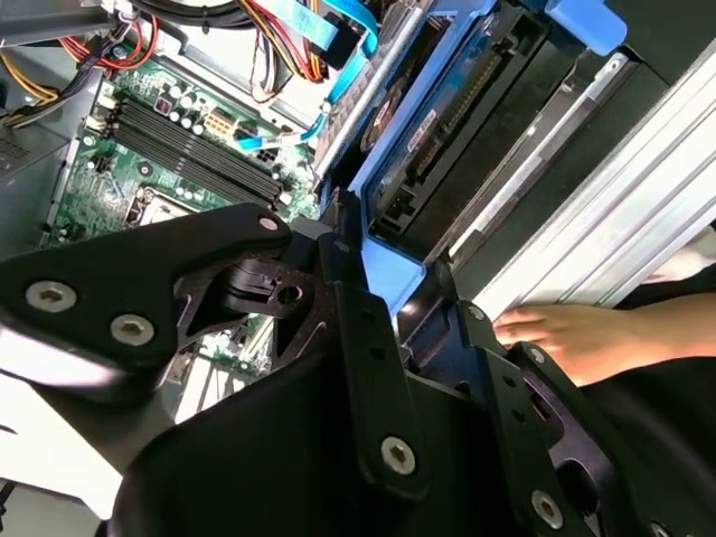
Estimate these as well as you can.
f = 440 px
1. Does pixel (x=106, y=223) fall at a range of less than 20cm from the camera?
no
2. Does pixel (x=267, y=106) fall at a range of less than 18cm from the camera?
no
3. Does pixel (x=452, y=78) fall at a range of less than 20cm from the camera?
yes
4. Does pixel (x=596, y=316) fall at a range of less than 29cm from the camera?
no
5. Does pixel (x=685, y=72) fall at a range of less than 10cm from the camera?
no
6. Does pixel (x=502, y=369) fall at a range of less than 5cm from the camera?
no
